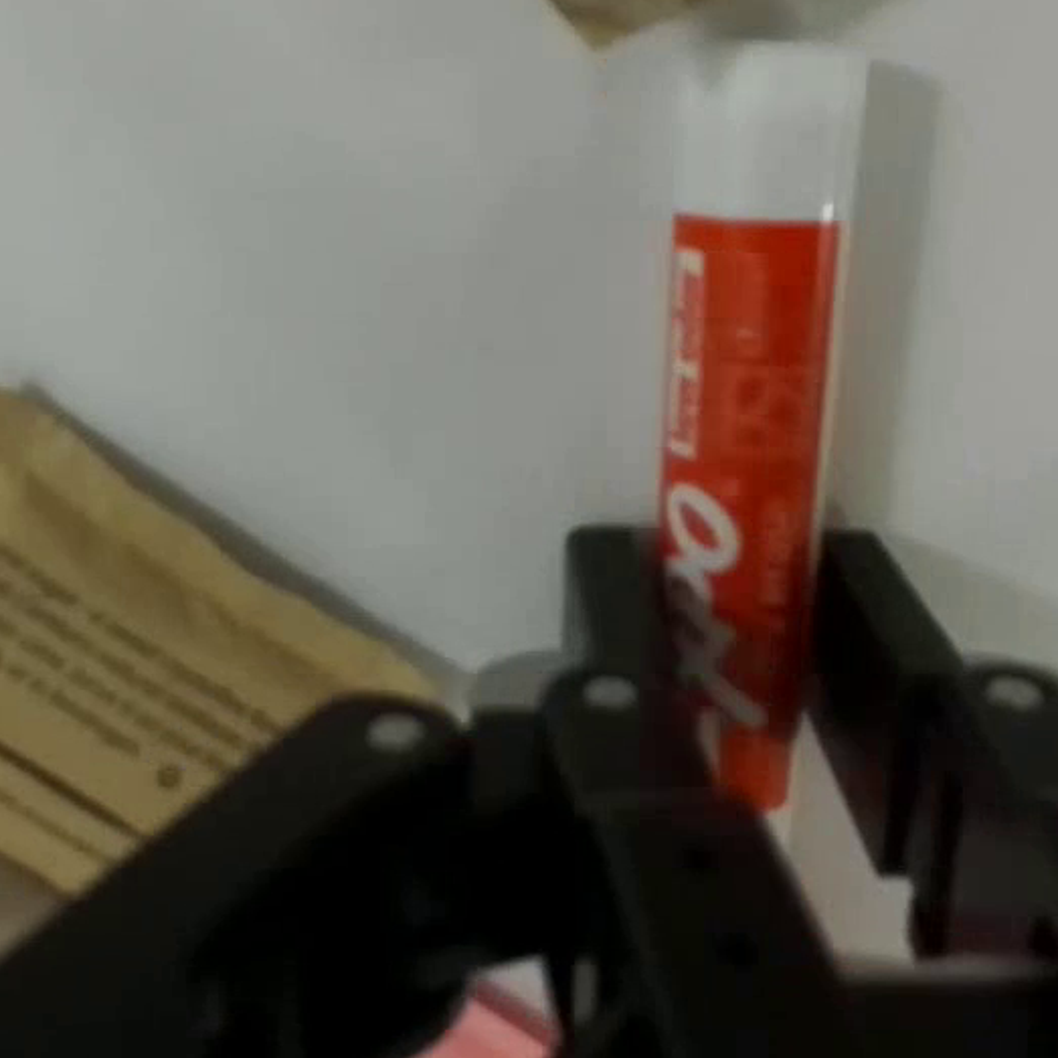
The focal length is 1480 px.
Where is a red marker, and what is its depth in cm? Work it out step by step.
Pixel: (747, 340)
Edges: (664, 415), (827, 433)
Apparent size = √((827 − 664)² + (433 − 415)²) = 164 px
Real size ≈ 1.7 cm
Depth = focal length × real size / apparent size = 1480 × 1.7 / 164 = 15.3 cm
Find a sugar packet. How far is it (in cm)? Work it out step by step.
Pixel: (61, 646)
Edges: (6, 859), (209, 521)
Apparent size = √((209 − 6)² + (859 − 521)²) = 394 px
Real size ≈ 4.7 cm
Depth = focal length × real size / apparent size = 1480 × 4.7 / 394 = 17.7 cm
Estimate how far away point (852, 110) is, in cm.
14.8
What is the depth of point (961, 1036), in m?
0.090
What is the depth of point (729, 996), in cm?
8.4
